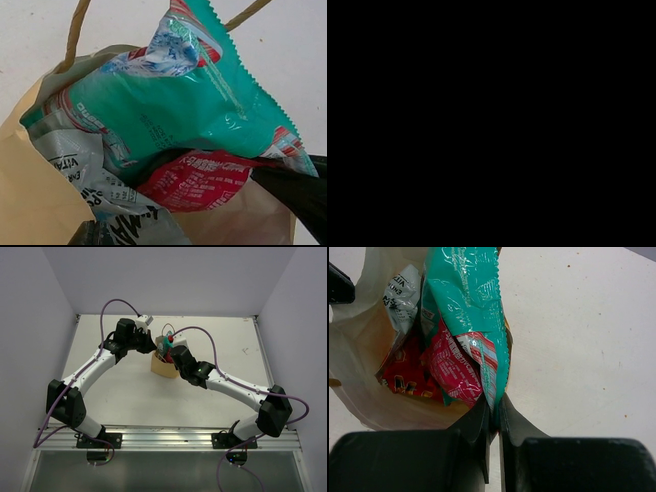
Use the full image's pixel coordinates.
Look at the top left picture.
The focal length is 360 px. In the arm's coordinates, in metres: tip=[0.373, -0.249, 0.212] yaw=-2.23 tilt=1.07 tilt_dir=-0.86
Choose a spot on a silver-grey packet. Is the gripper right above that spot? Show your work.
Silver-grey packet: at (110, 204)
Where the gripper would land: (30, 229)
Error right in the image: about 0.013 m
Error up in the image: about 0.010 m
Image right, in the arm's axes = (cos(yaw), sin(yaw)) = (cos(-2.23), sin(-2.23)) = (-0.612, -0.790)
Image up, in the arm's axes = (-sin(yaw), cos(yaw)) = (0.790, -0.612)
Move = error right * image right + error up * image up = 0.013 * (-0.612, -0.790) + 0.010 * (0.790, -0.612) = (0.000, -0.016) m
New position = tip + move = (0.373, -0.249) + (0.000, -0.016) = (0.373, -0.265) m
Length of the move = sqrt(0.000^2 + (-0.016)^2) = 0.016 m
Lined up (within 0.02 m)? 0.016 < 0.02, so yes
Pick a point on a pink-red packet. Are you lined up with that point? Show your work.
Pink-red packet: at (201, 181)
Where the gripper would land: (30, 229)
Error right in the image: about 0.065 m
Error up in the image: about 0.024 m
Image right, in the arm's axes = (cos(yaw), sin(yaw)) = (cos(-2.23), sin(-2.23)) = (-0.612, -0.790)
Image up, in the arm's axes = (-sin(yaw), cos(yaw)) = (0.790, -0.612)
Move = error right * image right + error up * image up = 0.065 * (-0.612, -0.790) + 0.024 * (0.790, -0.612) = (-0.021, -0.066) m
New position = tip + move = (0.373, -0.249) + (-0.021, -0.066) = (0.352, -0.315) m
Length of the move = sqrt((-0.021)^2 + (-0.066)^2) = 0.069 m
Lined up (within 0.02 m)? 0.069 >= 0.02, so no
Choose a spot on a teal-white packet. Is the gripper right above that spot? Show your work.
Teal-white packet: at (184, 98)
Where the gripper would land: (30, 229)
Error right in the image: about 0.024 m
Error up in the image: about 0.047 m
Image right, in the arm's axes = (cos(yaw), sin(yaw)) = (cos(-2.23), sin(-2.23)) = (-0.612, -0.790)
Image up, in the arm's axes = (-sin(yaw), cos(yaw)) = (0.790, -0.612)
Move = error right * image right + error up * image up = 0.024 * (-0.612, -0.790) + 0.047 * (0.790, -0.612) = (0.022, -0.048) m
New position = tip + move = (0.373, -0.249) + (0.022, -0.048) = (0.395, -0.297) m
Length of the move = sqrt(0.022^2 + (-0.048)^2) = 0.053 m
Lined up (within 0.02 m)? 0.053 >= 0.02, so no
